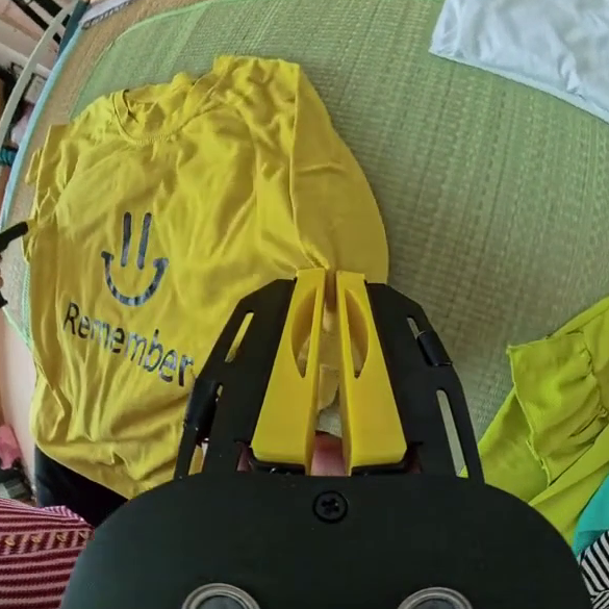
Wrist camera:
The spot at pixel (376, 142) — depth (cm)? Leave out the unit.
27.5
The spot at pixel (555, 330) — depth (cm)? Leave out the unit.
22.4
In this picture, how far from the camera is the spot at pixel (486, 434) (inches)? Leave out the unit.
9.5
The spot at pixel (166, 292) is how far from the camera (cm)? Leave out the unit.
37.0
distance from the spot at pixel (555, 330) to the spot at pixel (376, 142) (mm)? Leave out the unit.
273
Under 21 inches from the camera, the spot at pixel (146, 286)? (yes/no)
Yes
